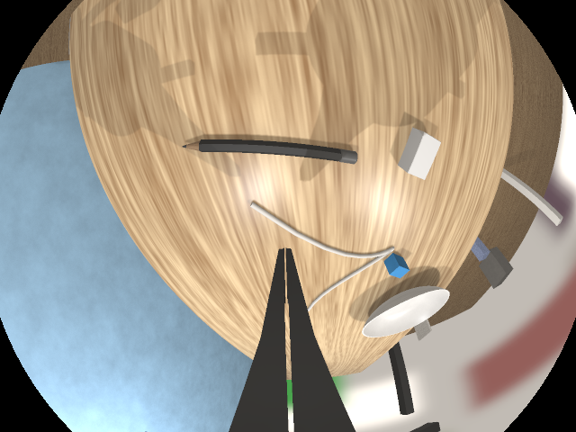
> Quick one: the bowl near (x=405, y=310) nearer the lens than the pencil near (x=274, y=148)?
No.
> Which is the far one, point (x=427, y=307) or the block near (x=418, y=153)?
Point (x=427, y=307).
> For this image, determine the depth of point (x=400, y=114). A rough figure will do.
13 cm.
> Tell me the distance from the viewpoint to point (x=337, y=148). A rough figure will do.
14 cm.
